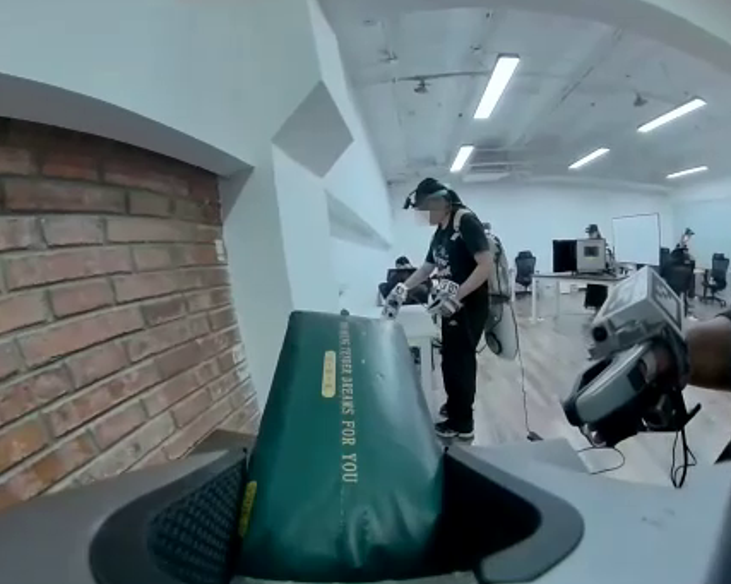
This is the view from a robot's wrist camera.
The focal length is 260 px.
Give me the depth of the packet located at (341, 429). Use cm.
9.1 centimeters.
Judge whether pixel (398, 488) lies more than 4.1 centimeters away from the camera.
Yes.
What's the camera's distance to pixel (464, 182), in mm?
4771 millimeters.
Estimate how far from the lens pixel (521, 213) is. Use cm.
459.4 centimeters.
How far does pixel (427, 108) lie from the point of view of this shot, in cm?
314.0 centimeters.
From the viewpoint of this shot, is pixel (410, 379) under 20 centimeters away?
Yes.
